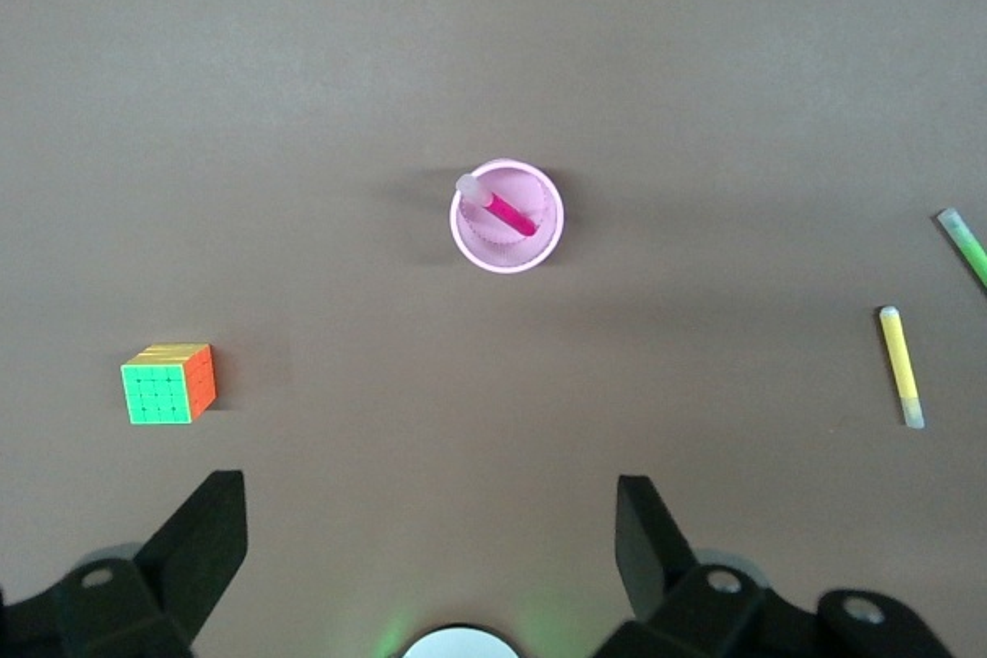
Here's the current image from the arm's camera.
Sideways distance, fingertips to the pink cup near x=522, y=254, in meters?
Right 0.054 m

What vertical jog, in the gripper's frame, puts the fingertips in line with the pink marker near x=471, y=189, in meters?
Up 0.098 m

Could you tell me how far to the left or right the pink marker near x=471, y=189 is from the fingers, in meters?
Right 0.011 m

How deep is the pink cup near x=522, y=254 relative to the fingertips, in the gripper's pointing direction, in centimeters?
38.9 cm

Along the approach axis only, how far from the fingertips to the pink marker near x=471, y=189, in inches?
13.1 in

